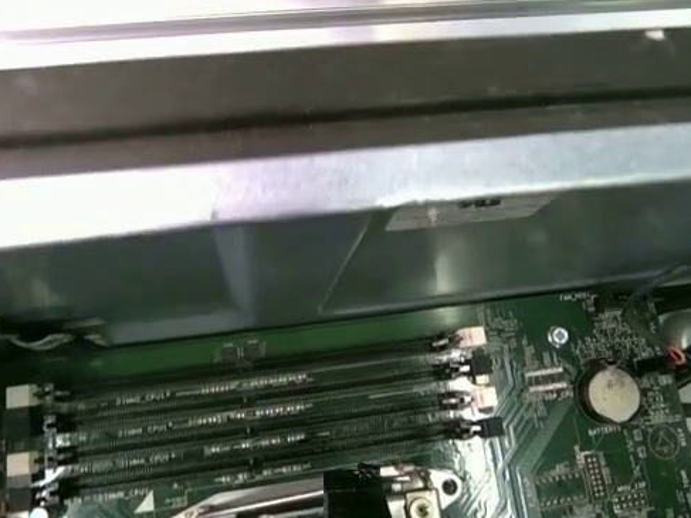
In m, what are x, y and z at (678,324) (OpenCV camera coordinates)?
(0.140, 0.028, 0.241)

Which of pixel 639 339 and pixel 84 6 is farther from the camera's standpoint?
pixel 84 6

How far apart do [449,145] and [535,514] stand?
0.591 ft

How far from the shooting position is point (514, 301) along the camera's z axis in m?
0.217

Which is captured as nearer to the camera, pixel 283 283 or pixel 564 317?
pixel 283 283

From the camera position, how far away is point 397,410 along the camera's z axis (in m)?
0.198

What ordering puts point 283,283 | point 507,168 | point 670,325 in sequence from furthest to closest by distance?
point 670,325
point 283,283
point 507,168

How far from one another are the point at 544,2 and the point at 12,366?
0.278 metres

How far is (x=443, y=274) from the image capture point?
16.0cm

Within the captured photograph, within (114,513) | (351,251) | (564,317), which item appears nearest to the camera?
(351,251)

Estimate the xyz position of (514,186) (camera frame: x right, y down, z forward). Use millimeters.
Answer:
(18, -8, 61)

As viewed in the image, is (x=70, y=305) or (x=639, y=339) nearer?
(x=70, y=305)

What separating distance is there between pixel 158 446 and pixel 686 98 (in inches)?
6.93

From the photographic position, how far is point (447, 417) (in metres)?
0.199

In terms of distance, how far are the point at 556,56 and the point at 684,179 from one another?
0.81 inches

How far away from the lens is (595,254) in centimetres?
16.4

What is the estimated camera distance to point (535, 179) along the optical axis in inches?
2.44

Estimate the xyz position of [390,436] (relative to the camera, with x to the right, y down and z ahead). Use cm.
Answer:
(1.6, 6.2, 19.6)

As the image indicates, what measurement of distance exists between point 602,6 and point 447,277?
0.640 ft

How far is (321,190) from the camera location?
0.190ft

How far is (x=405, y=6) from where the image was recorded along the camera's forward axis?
0.266 meters

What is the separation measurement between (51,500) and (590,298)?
0.203 metres

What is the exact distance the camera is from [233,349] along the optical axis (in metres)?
0.196
